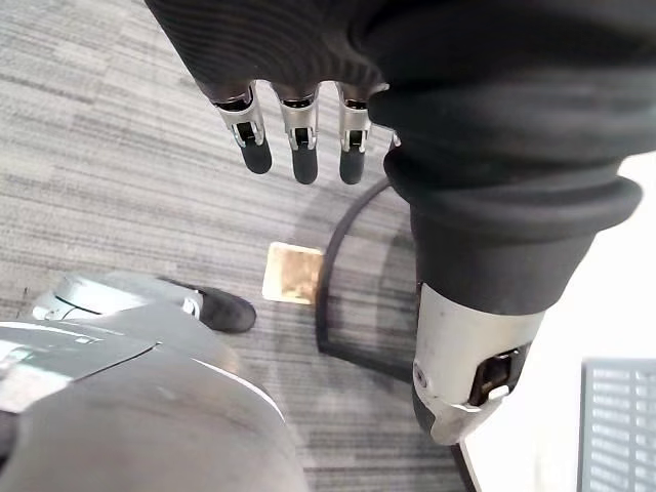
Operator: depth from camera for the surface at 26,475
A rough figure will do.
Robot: 64 mm
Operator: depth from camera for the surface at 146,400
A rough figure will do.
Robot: 104 mm
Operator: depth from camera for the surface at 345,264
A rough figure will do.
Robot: 577 mm
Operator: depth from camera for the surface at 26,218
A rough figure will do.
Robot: 442 mm
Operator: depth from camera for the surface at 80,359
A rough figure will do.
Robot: 116 mm
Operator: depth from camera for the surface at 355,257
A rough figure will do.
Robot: 585 mm
